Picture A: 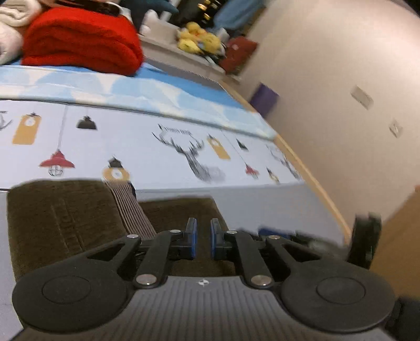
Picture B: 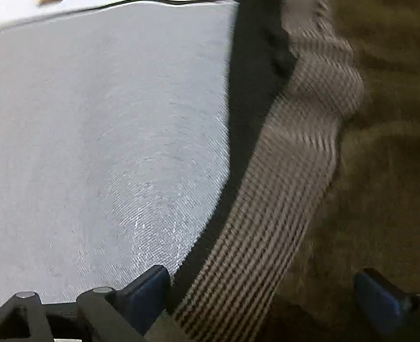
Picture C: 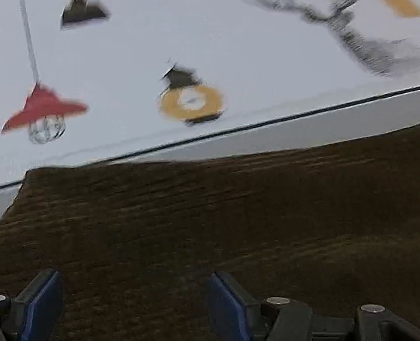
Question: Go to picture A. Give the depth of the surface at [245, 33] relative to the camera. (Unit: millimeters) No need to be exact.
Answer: 1670 mm.

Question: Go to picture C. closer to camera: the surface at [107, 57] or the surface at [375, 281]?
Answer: The surface at [375, 281].

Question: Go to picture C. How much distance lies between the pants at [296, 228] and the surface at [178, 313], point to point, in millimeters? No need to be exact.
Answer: 98 mm.

